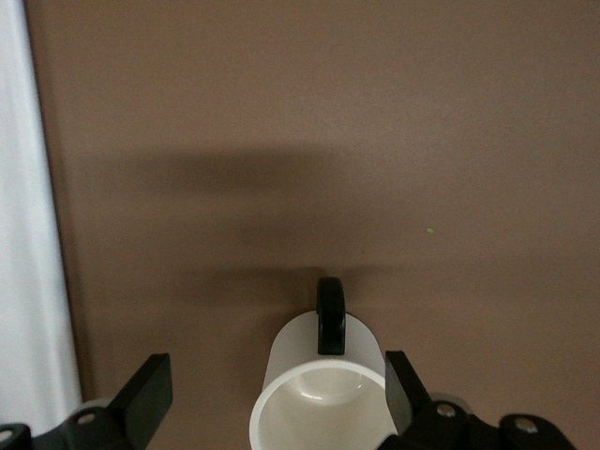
[request] what's the real distance the spot at pixel (204, 119) to the spot at pixel (580, 386)
[reply] It's about 0.365 m.
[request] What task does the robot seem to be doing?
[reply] Picking up or placing a mug
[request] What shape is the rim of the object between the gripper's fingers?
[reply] The rim is round.
[request] Say how far the spot at pixel (534, 110) is from the white mug at (314, 395).
[reply] Close to 0.276 m.
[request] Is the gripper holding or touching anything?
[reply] The right finger is right beside the white mug and may be touching it, but the open gripper doesn't appear to be gripping it.
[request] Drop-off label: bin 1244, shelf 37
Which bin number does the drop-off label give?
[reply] The label gives bin 1244.
